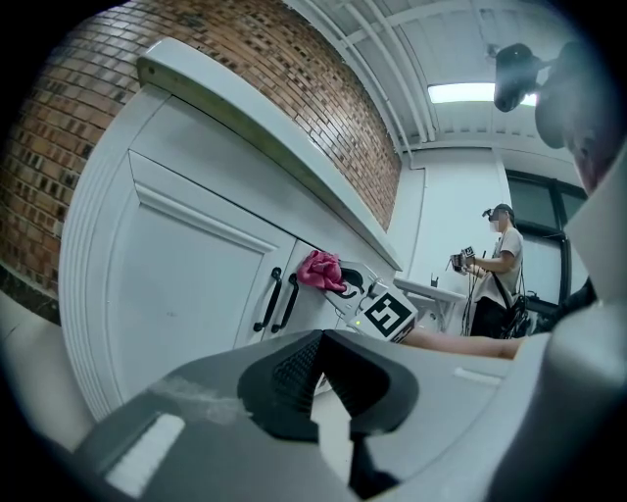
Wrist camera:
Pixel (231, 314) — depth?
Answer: Approx. 8.3 inches
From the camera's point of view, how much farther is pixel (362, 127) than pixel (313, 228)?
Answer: Approx. 31.1 inches
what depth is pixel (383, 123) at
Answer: Approx. 53.1 inches
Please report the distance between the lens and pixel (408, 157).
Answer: Approx. 73.0 inches
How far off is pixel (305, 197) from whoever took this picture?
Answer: Approx. 10.4 inches
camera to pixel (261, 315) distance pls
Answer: Approx. 9.6 inches
